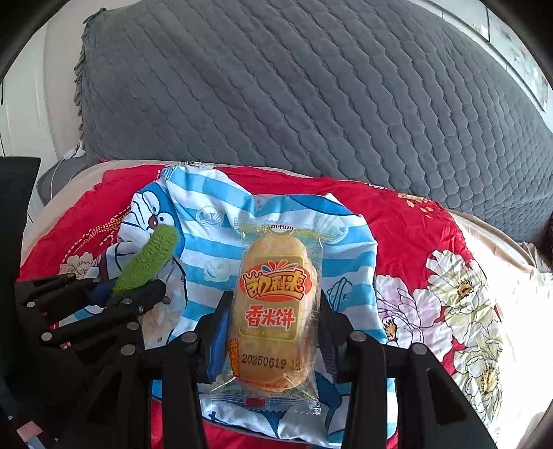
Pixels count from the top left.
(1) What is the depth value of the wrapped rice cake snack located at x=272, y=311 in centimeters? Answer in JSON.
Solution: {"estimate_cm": 9.1}
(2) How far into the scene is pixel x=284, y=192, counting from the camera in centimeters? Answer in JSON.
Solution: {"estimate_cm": 34.7}
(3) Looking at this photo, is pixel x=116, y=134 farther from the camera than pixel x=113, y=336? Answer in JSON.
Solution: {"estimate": true}
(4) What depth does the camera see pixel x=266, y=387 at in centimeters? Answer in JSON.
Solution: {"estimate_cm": 7.6}
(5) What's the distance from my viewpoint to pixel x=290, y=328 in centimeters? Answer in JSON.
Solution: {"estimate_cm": 8.6}
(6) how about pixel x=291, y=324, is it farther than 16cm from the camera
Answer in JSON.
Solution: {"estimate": false}
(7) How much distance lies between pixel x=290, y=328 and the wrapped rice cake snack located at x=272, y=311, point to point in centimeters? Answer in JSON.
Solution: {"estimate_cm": 1.1}
